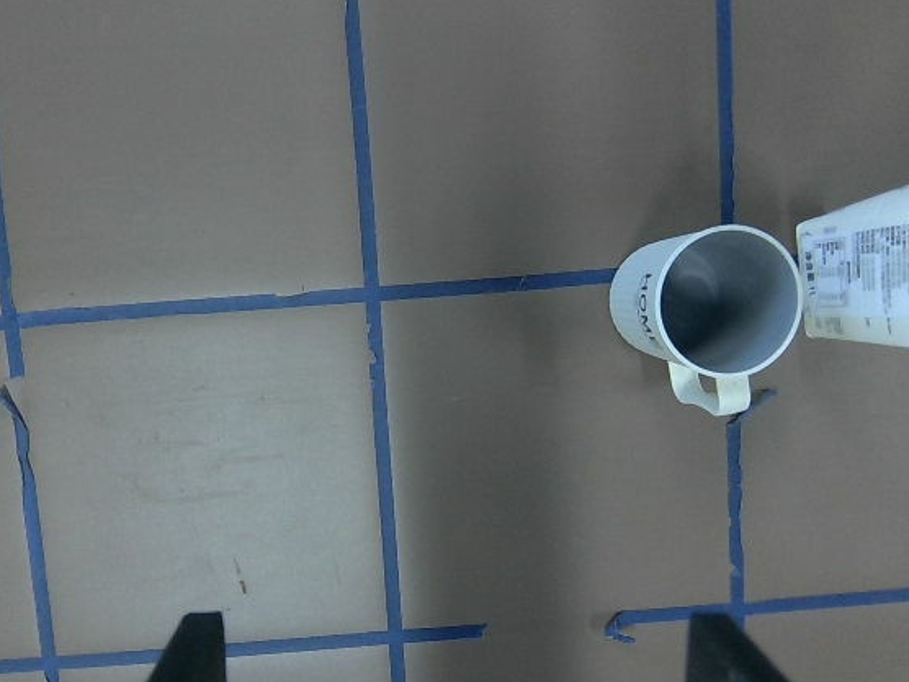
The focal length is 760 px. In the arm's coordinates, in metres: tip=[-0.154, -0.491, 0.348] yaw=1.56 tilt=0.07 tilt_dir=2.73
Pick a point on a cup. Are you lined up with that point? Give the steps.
Cup: pixel (705, 300)
Going straight down, the gripper lands at: (400, 419)
Gap right in the image ≈ 0.202 m
Gap up in the image ≈ 0.077 m
Image right, in the arm's axes = (cos(yaw), sin(yaw)) = (cos(1.56), sin(1.56)) = (0.011, 1.000)
Image up, in the arm's axes = (-sin(yaw), cos(yaw)) = (-1.000, 0.011)
Move = gap right * image right + gap up * image up = 0.202 * (0.011, 1.000) + 0.077 * (-1.000, 0.011) = (-0.075, 0.203) m
New position = tip + move = (-0.154, -0.491) + (-0.075, 0.203) = (-0.229, -0.288) m
Length of the move = sqrt((-0.075)^2 + 0.203^2) = 0.216 m
Lined up (within 0.02 m)? 0.216 >= 0.02, so no
